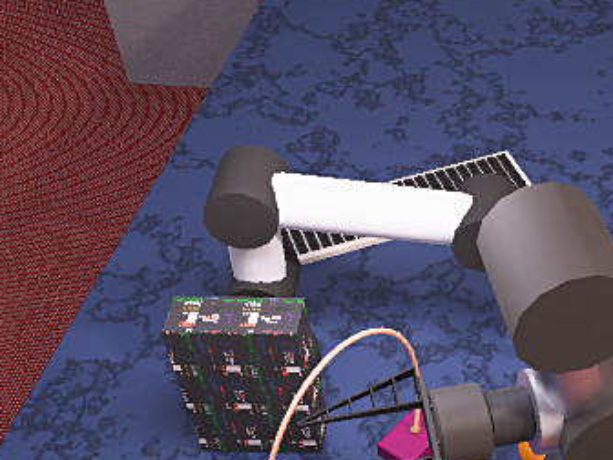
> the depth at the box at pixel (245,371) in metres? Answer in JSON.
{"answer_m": 1.19}
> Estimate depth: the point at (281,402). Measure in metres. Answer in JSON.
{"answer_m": 1.22}
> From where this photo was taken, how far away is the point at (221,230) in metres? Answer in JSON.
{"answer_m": 1.19}
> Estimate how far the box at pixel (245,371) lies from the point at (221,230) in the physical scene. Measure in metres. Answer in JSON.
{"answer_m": 0.17}
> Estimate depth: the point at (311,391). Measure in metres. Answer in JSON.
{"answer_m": 1.21}
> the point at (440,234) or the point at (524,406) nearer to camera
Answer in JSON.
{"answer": "point at (524,406)"}
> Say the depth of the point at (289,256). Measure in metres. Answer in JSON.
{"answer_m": 1.31}
